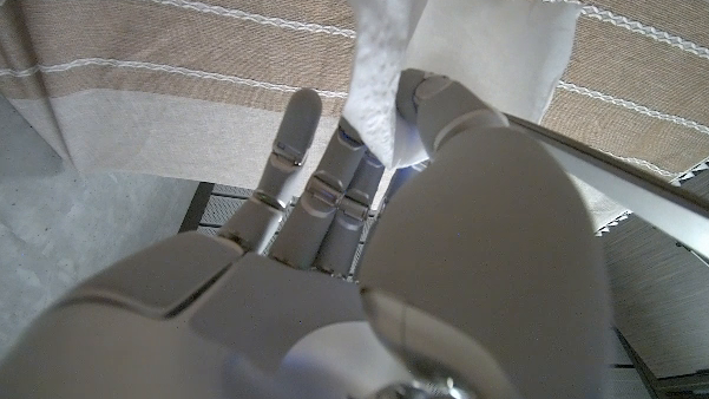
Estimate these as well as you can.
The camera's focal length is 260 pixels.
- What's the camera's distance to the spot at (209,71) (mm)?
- About 518 mm
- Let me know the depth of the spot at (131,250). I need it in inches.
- About 40.5 in
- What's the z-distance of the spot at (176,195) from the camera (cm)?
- About 132.2 cm
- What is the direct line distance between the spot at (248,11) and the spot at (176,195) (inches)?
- About 45.4 in
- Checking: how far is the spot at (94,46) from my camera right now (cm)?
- About 48.7 cm
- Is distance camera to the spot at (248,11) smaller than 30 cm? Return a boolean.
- False
